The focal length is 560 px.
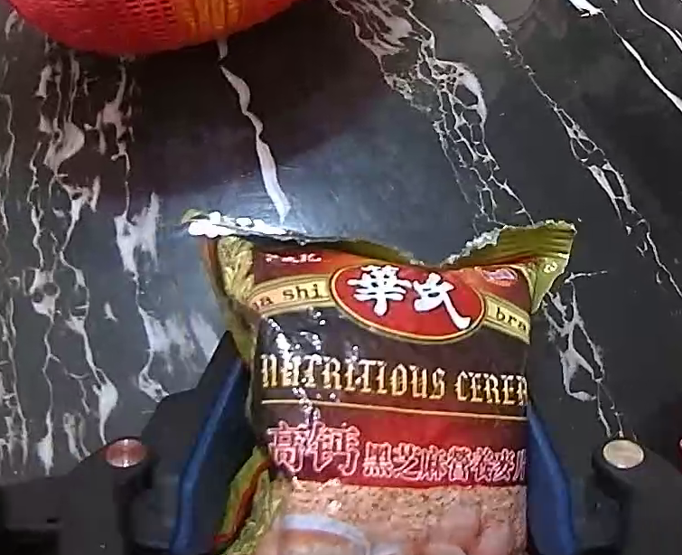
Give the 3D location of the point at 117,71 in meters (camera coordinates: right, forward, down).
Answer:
(-0.080, 0.175, -0.070)

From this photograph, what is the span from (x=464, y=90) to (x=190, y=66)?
0.094 meters

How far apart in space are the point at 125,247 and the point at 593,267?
0.425 feet

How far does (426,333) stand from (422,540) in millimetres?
34

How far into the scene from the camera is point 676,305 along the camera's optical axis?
0.138 meters

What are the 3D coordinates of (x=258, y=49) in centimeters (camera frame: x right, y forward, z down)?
(-2.9, 17.9, -7.8)

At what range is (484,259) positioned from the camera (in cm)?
10.8

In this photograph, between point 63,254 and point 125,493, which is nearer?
point 125,493

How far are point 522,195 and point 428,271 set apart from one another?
0.071m

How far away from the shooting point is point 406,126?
164 millimetres

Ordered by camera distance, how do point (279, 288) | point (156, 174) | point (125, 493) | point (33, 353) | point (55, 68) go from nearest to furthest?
point (125, 493), point (279, 288), point (33, 353), point (156, 174), point (55, 68)

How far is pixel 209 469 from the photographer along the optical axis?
8.1 centimetres

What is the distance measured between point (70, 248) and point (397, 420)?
0.357 ft

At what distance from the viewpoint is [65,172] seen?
156 mm

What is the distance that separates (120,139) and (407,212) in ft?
0.302

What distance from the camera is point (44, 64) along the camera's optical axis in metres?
0.178

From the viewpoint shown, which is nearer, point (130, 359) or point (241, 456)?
point (241, 456)

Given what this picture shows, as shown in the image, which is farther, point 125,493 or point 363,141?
point 363,141

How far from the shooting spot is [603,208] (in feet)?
0.498

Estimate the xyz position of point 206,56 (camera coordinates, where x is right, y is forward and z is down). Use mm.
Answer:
(-48, 178, -75)

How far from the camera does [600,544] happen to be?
0.064 metres

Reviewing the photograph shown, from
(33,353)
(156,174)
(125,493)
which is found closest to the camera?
(125,493)

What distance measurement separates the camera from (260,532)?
0.256ft
